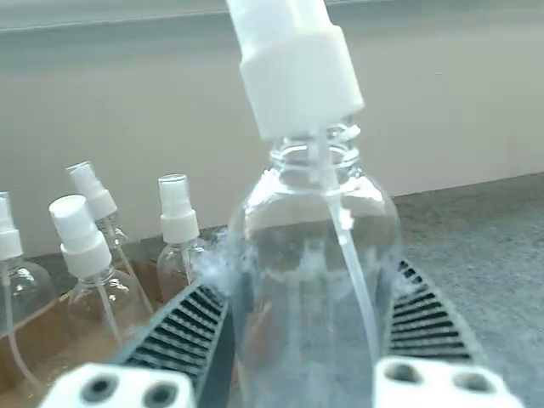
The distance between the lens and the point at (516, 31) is 45.5 cm.
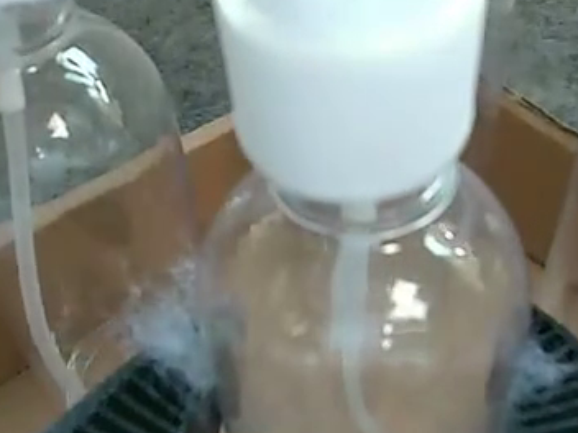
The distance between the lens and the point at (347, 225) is 7.8 cm.
